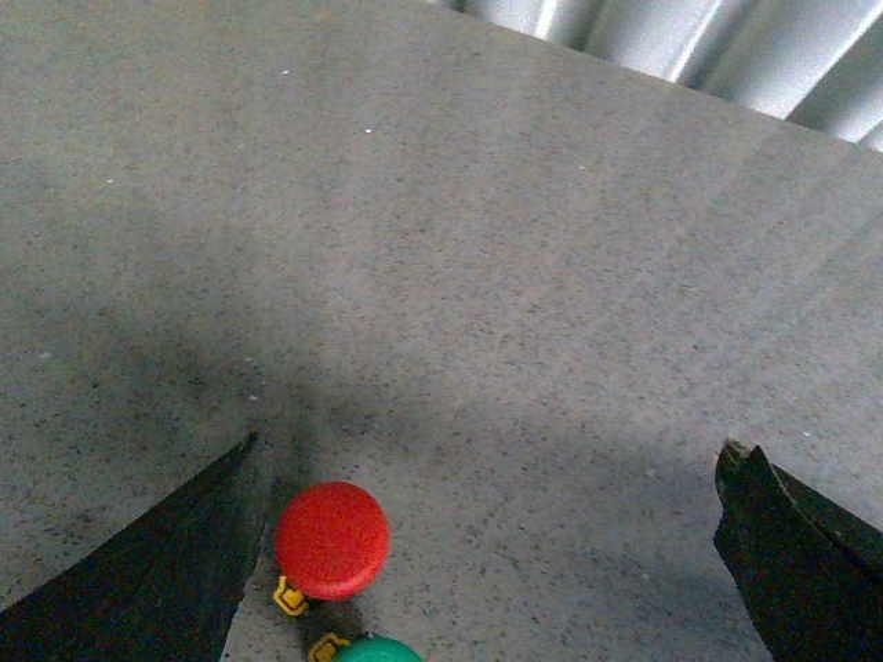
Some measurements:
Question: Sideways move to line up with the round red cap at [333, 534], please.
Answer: 4.5 centimeters left

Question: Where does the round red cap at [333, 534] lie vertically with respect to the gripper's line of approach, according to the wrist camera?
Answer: 7.8 centimeters down

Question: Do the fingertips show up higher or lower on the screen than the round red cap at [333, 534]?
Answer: higher

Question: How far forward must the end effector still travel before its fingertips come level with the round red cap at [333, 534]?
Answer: 4.8 centimeters

